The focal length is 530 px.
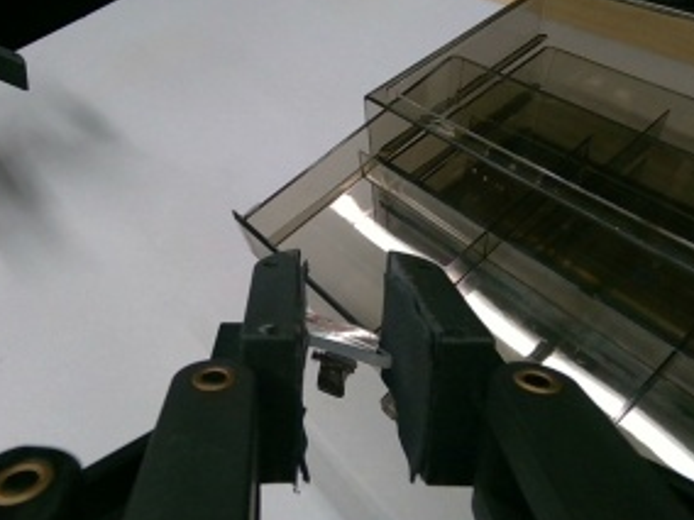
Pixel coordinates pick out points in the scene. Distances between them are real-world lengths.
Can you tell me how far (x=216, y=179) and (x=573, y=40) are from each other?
23.6 centimetres

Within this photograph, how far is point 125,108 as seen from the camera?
0.45 metres

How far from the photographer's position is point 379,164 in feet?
0.88

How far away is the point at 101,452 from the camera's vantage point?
0.860 feet

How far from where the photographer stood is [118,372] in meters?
0.29

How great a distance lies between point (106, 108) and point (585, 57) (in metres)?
0.38

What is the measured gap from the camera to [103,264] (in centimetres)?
34.0

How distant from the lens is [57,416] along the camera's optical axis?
0.28 metres

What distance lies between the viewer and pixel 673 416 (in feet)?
0.72

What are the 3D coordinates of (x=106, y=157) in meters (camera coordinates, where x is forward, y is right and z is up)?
(0.409, -0.195, 0.083)

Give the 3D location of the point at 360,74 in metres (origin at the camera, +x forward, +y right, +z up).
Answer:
(0.430, 0.010, 0.150)

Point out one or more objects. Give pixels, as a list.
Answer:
- small metal latch (348, 350)

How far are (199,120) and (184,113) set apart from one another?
1.9 centimetres

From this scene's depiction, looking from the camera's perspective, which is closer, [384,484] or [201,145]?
[384,484]

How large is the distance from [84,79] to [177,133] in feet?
0.51

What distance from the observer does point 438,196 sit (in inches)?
9.84

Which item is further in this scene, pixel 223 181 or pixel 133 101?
pixel 133 101

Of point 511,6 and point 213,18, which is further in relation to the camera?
point 213,18
